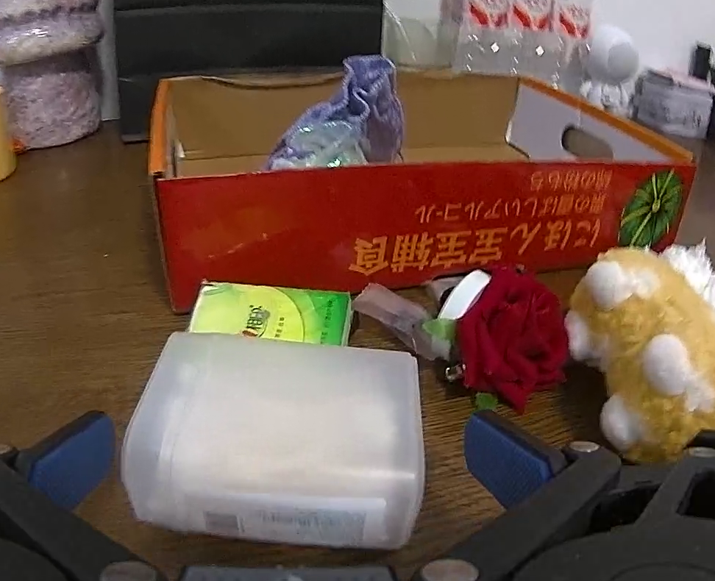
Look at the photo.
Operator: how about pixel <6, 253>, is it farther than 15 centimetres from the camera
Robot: yep
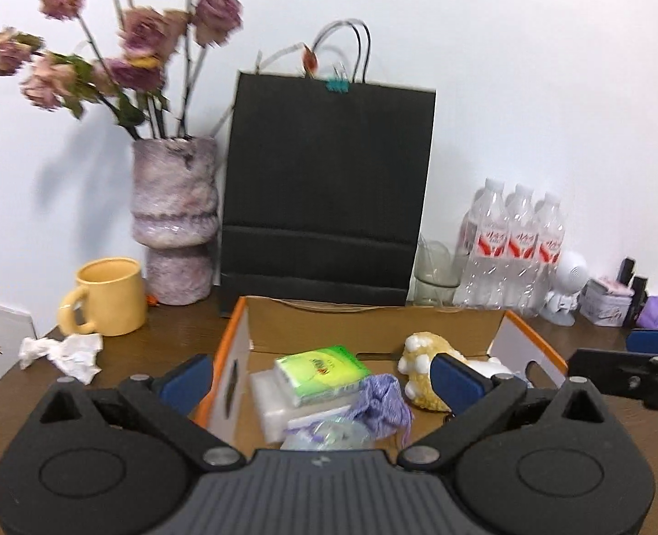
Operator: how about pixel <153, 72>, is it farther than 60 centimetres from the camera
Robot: nope
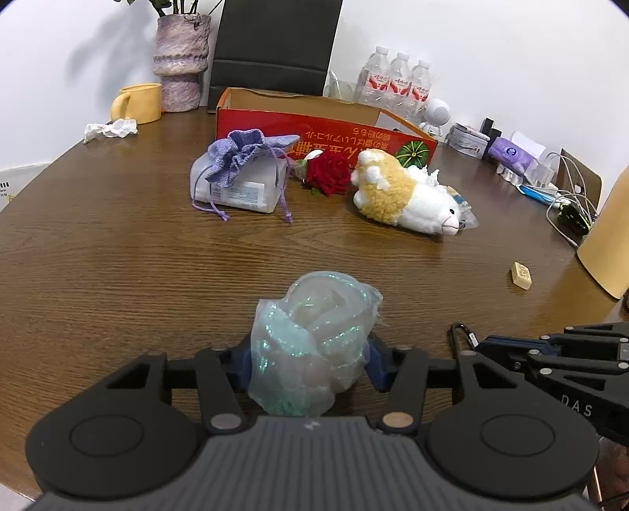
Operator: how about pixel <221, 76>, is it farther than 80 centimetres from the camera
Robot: nope
